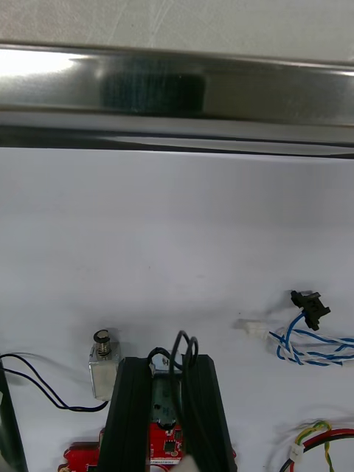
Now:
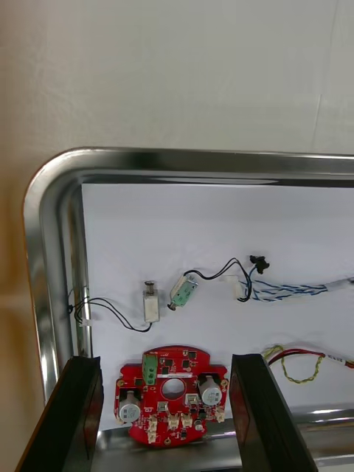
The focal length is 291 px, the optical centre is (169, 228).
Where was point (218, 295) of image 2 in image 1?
[229, 352]
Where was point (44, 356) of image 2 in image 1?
out of view
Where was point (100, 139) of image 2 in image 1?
out of view
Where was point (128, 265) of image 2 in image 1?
[63, 302]
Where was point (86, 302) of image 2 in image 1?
out of view
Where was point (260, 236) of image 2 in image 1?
[318, 257]
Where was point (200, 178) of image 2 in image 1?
[203, 138]
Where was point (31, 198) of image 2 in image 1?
out of view
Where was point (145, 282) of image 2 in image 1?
[95, 336]
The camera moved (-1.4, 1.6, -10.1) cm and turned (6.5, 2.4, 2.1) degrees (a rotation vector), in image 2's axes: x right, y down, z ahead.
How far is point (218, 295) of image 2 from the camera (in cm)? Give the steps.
Same point in image 1: (229, 352)
Lens distortion: small
With the camera's turn undone = (229, 352) rotated by (-6.5, -2.4, -2.1) degrees = (225, 390)
Disparity in y = 390 − 295 = 95 px
Pixels from centre = 390 − 228 = 162 px
Depth = (focal length × move down − pixels from centre × move ahead) / disparity = (291 × 1.6 − 162 × (-10.1)) / 95 = (465.6 − (-1636.2)) / 95 = 2101.8 / 95 = 22.1 cm
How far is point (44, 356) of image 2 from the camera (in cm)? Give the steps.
Same point in image 1: out of view, so can't triangulate
Depth by eye ≈ 18.4 cm
